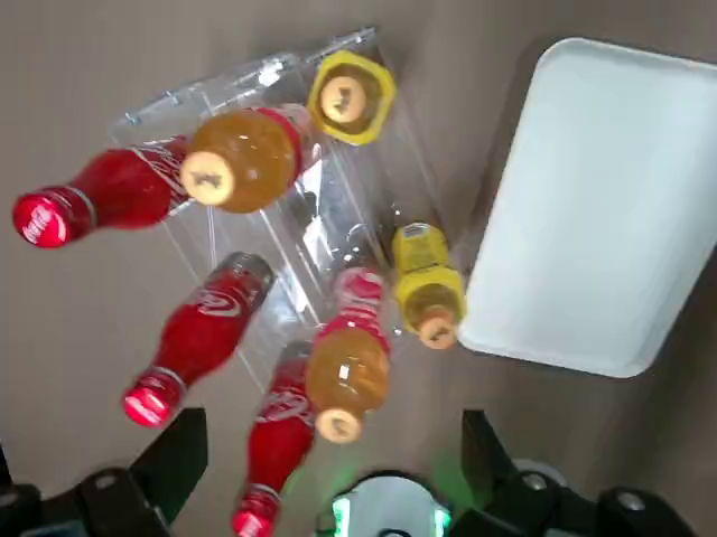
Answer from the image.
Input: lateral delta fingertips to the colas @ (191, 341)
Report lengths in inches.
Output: Estimate: 4.1 in left.
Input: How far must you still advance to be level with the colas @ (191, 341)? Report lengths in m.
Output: 0.125 m more.
